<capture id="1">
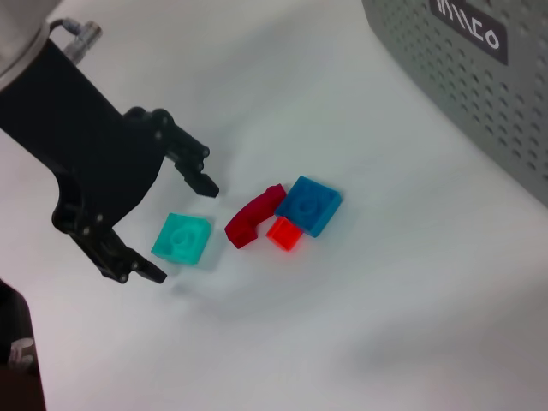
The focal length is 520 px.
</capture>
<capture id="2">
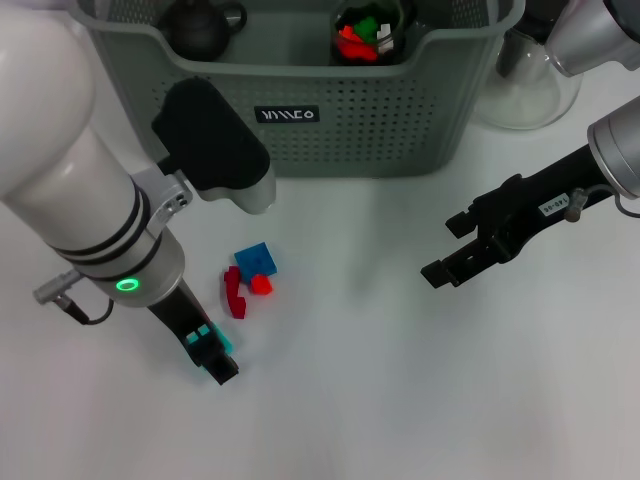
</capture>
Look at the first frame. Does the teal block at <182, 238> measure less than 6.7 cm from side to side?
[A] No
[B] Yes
B
